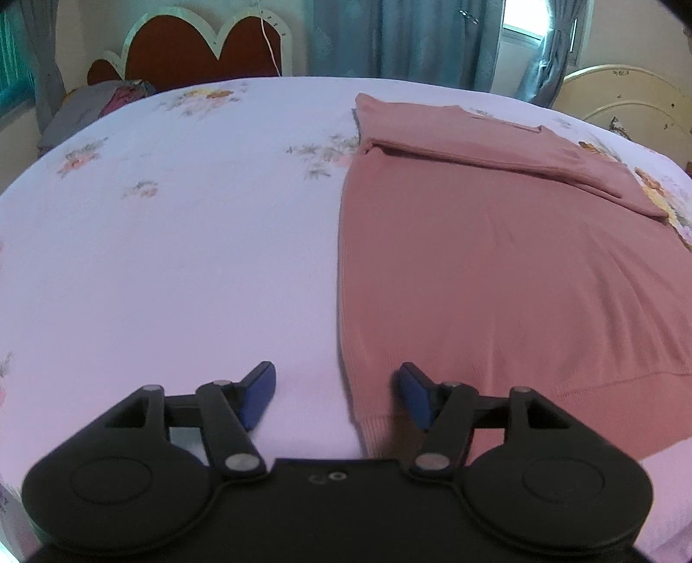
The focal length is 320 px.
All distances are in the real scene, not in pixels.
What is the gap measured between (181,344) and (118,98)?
163.4 cm

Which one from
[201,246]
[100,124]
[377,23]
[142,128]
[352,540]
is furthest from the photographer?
[377,23]

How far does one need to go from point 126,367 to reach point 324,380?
117 millimetres

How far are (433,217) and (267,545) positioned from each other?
239 mm

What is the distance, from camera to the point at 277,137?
1.170ft

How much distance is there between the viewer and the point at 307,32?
3.753ft

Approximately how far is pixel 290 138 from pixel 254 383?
0.320 m

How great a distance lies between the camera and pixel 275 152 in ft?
1.060

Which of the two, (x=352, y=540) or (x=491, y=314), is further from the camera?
(x=491, y=314)

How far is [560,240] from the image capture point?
23.1 centimetres

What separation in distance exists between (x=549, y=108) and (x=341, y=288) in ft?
5.470

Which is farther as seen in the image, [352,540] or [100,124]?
[100,124]

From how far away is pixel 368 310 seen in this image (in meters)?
0.181

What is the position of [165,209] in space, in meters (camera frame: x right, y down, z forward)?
(-0.154, -0.074, 0.251)

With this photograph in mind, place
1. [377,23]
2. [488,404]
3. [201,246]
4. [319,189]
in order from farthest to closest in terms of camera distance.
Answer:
[377,23] > [319,189] > [201,246] > [488,404]

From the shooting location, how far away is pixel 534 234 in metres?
0.234

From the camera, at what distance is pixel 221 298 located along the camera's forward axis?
0.188m

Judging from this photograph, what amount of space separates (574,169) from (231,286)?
0.472 m

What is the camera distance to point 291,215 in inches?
9.45

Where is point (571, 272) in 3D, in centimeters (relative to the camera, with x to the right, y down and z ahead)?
(18.4, -1.6, 20.5)

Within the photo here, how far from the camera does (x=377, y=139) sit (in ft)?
1.059

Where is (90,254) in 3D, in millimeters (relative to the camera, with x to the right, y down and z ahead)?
(-214, -33, 216)

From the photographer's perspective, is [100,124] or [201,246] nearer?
[201,246]
